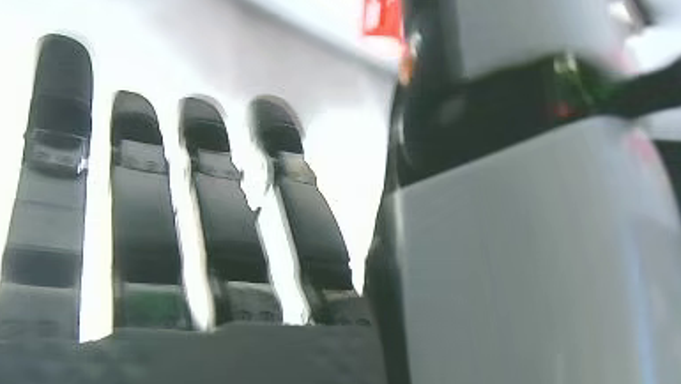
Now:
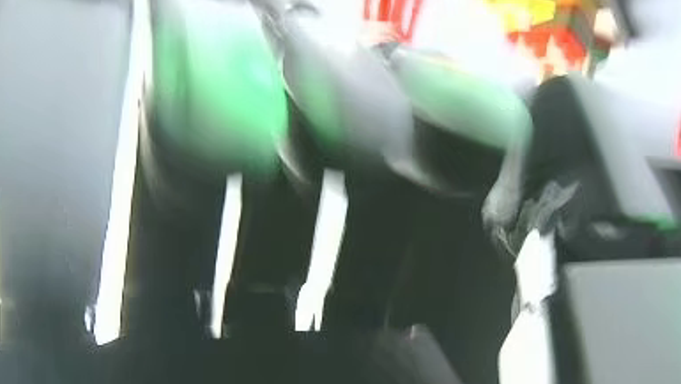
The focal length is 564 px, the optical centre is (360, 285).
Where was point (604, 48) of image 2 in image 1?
hidden
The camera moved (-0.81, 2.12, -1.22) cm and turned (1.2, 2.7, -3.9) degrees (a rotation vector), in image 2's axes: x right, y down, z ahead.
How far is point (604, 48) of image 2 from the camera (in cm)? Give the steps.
Match in image 1: hidden, so can't triangulate
Depth by eye ~ 37.8 cm
